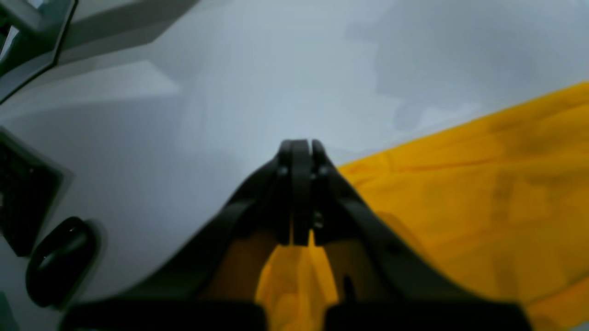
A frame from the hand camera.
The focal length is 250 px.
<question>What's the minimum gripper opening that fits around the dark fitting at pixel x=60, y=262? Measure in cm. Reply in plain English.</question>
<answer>A gripper closing on the dark fitting at pixel x=60, y=262 needs an opening of about 6.8 cm.</answer>
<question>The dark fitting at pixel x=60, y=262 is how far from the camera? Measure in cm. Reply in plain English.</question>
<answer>In camera coordinates, the dark fitting at pixel x=60, y=262 has a depth of 28.0 cm.</answer>
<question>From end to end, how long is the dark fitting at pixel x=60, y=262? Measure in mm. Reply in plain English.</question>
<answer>At its longest, the dark fitting at pixel x=60, y=262 measures roughly 108 mm.</answer>
